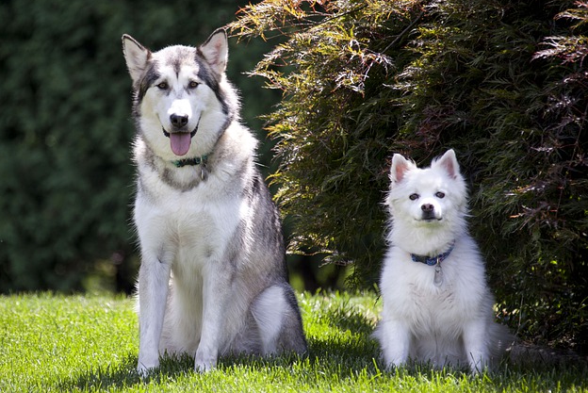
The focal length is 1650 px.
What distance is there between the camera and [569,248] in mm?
8922

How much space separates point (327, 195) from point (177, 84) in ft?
5.14

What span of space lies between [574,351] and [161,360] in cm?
278

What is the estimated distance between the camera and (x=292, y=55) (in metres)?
11.0

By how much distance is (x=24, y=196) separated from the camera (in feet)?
64.8

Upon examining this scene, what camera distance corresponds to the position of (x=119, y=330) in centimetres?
1302

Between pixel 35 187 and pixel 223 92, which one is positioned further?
pixel 35 187

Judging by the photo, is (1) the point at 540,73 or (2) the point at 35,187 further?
(2) the point at 35,187

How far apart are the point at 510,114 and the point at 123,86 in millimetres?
10763

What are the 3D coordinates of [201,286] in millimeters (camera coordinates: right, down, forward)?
(-595, 580, 10586)

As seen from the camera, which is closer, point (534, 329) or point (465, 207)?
point (465, 207)

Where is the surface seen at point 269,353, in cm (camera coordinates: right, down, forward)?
(-15, 101, 1060)

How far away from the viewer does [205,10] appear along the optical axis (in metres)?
18.9

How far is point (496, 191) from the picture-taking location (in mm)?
9023

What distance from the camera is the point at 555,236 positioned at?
8813mm

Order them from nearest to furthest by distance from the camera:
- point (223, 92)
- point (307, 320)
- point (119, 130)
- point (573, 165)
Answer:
point (573, 165) < point (223, 92) < point (307, 320) < point (119, 130)

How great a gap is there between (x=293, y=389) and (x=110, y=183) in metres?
10.7

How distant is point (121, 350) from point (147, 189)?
6.11ft

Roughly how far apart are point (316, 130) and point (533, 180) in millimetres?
2485

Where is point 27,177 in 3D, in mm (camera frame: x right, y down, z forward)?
(-3203, -227, 19875)

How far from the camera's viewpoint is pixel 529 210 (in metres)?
8.55

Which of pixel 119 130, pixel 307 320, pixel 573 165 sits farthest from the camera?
pixel 119 130

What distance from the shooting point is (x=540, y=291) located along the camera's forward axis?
31.7 feet
